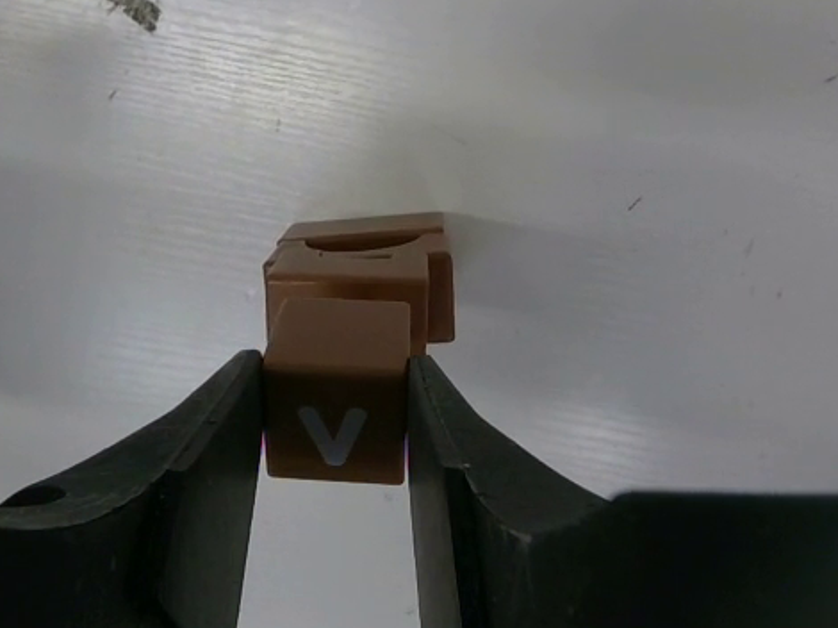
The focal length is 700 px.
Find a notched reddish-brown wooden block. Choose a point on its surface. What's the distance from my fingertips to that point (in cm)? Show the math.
Where the fingertips would meet: at (334, 368), depth: about 14.9 cm
Notched reddish-brown wooden block: at (336, 363), depth: about 14.1 cm
Ahead = object depth - fingertip depth = 14.1 - 14.9 = -0.8 cm
Right of the fingertips: about 0.1 cm
Down from the fingertips: about -0.2 cm
Distance = sqrt(ahead^2 + right^2 + down^2) = sqrt((-0.8)^2 + 0.1^2 + (-0.2)^2) = 0.8 cm
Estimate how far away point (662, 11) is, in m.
0.243
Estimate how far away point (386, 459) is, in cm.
14.6
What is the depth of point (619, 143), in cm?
25.7
